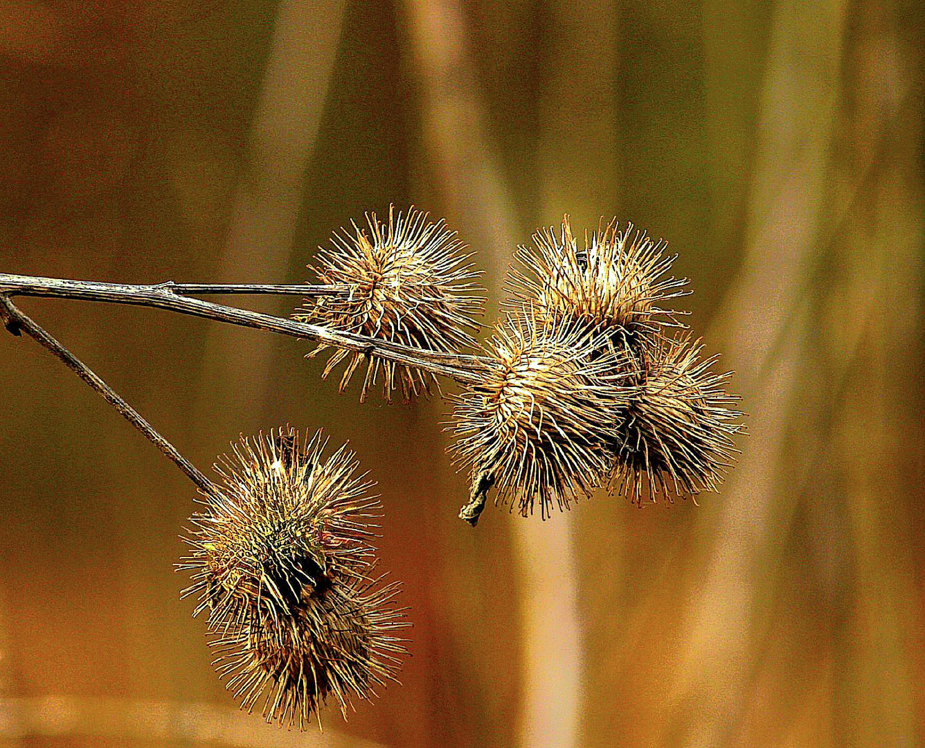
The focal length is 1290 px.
Could you tell me the width of the thin side branch located at x=256, y=290? Measure in centimetres. Number only. Answer: 0.1
Measure longest side of the thin side branch located at x=256, y=290. Measure in centimetres. Number only. Answer: 2.3
Give the depth of the thin side branch located at x=256, y=290 relative to the camera. Measure in centimetres. Number only. Answer: 15.0
